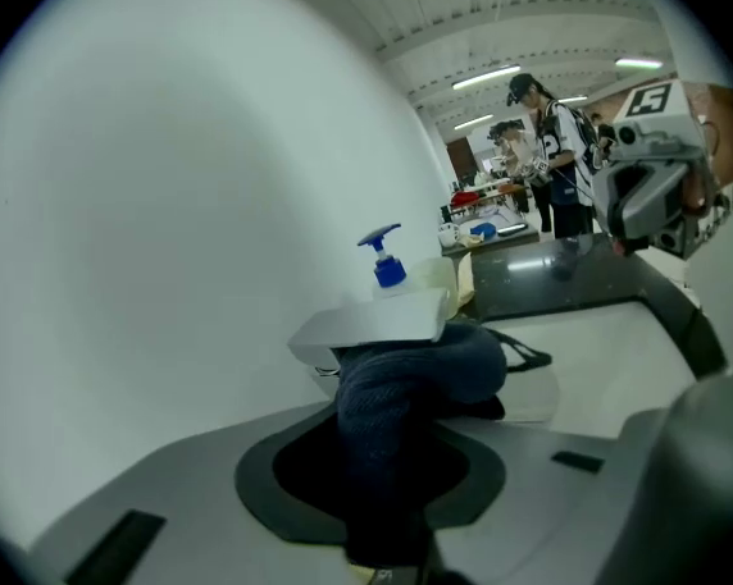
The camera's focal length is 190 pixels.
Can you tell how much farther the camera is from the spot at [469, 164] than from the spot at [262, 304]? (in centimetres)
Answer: Approx. 328.3 cm.
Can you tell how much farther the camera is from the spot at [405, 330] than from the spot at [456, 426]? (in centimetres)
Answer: Approx. 2.9 cm.
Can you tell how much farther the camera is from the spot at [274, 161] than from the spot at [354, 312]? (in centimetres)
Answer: Approx. 7.3 cm.
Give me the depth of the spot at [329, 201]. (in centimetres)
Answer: Approx. 27.2 cm.
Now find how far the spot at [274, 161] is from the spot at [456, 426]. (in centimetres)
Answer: Approx. 28.9 cm.
